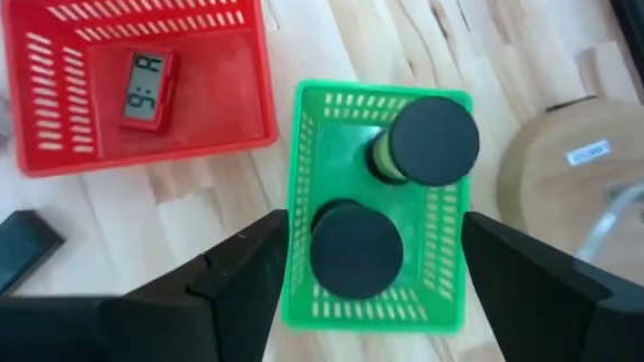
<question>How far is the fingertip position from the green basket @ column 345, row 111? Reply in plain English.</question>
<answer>The gap between the jaw tips and the green basket @ column 345, row 111 is about 0.157 m.</answer>
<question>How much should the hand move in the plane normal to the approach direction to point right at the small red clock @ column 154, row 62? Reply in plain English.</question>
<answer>Aligning the claw with the small red clock @ column 154, row 62 in the gripper's own frame takes 0.148 m left and 0.035 m up.</answer>
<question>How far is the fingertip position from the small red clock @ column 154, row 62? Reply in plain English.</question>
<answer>The gap between the jaw tips and the small red clock @ column 154, row 62 is about 0.230 m.</answer>
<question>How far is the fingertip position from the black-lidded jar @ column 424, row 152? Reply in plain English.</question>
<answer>The gap between the jaw tips and the black-lidded jar @ column 424, row 152 is about 0.084 m.</answer>
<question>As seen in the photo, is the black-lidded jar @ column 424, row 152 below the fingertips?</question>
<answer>No.</answer>
